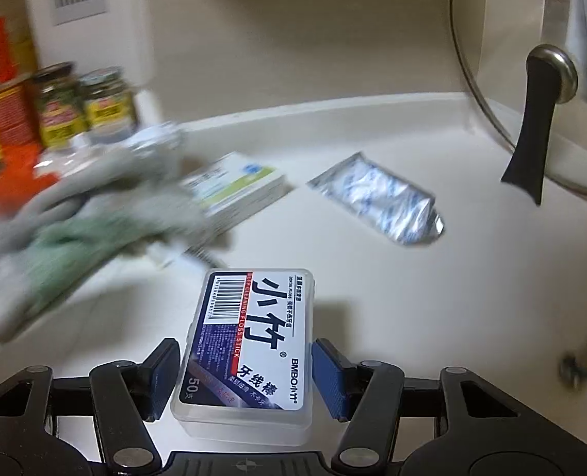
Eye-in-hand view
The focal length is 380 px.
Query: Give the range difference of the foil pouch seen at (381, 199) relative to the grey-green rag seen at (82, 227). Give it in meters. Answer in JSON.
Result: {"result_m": 0.080}
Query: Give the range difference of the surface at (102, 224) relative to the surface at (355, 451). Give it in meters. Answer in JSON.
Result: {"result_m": 0.202}
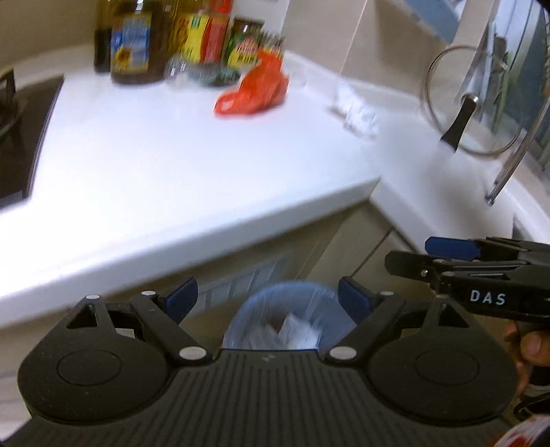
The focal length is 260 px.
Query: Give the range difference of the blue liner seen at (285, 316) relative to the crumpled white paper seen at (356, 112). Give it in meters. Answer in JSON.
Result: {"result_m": 0.109}
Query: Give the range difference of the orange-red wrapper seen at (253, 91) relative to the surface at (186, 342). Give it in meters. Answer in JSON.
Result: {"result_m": 0.245}
